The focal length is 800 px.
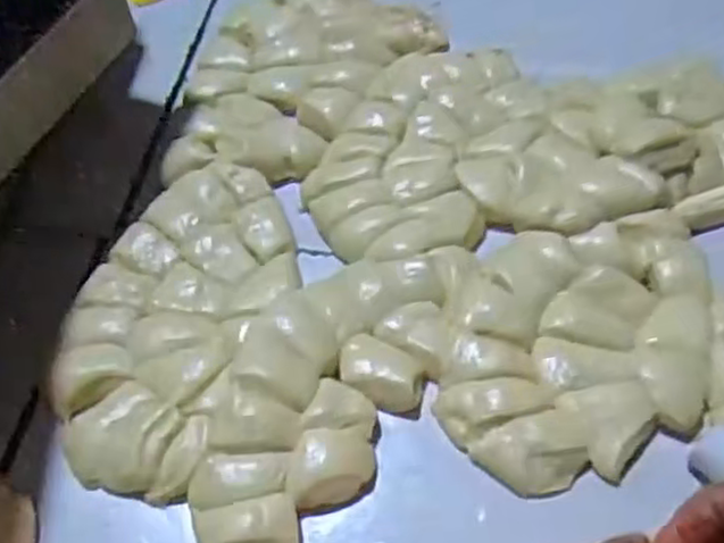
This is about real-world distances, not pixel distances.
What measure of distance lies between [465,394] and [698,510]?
0.141 metres

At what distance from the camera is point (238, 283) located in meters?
0.493

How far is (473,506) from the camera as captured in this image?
0.426 meters

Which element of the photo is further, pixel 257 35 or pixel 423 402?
pixel 257 35

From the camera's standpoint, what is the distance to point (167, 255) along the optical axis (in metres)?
0.498

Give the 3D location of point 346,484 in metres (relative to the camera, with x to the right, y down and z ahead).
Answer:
(-0.008, 0.113, 0.424)

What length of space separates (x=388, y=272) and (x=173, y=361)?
0.449ft

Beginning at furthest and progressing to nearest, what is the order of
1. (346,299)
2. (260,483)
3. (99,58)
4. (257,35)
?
(257,35) → (99,58) → (346,299) → (260,483)

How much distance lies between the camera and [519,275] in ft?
1.560

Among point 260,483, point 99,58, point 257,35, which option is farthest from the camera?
point 257,35

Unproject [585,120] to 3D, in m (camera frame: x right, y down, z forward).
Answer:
(0.149, -0.100, 0.539)

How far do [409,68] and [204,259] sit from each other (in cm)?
20.9

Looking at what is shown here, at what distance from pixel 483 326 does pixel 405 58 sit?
22.9 centimetres

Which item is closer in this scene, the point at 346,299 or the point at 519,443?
the point at 519,443

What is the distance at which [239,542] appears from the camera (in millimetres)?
401

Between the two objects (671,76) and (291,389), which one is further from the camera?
(671,76)

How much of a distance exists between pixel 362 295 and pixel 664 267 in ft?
0.585

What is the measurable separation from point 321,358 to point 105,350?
0.410ft

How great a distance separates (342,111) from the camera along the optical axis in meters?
0.570

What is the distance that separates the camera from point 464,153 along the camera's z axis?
536 mm

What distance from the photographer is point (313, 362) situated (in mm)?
447

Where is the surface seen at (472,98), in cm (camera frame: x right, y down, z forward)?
(7.7, -12.1, 56.3)

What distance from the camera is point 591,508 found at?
16.58 inches
